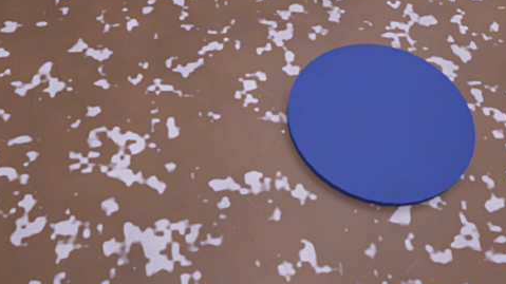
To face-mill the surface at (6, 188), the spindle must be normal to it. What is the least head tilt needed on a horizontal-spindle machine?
90°

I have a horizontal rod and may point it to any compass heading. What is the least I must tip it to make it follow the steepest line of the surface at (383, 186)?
0°

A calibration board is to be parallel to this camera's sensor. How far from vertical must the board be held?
60°

